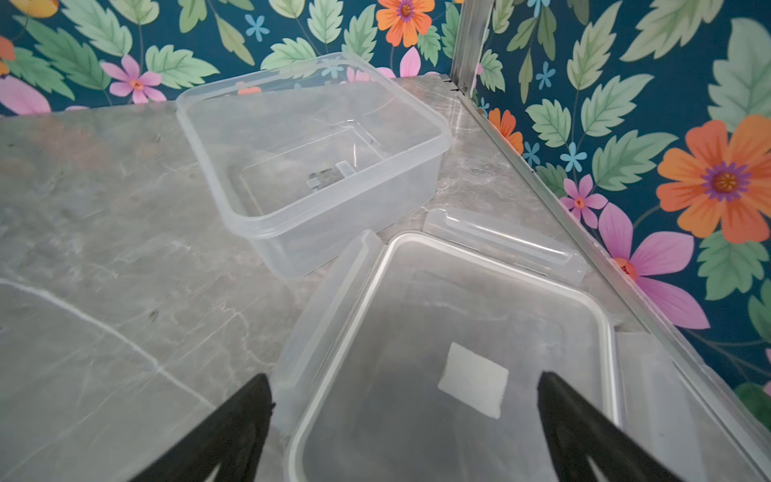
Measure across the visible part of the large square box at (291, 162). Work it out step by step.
Physical size ≈ 17.7 cm
Opposite edges: (214, 197), (422, 104)
Apparent size = √((422 − 214)² + (197 − 104)²) = 228 px
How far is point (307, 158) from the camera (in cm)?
29.6
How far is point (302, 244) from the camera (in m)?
0.186
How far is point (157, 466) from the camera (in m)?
0.065
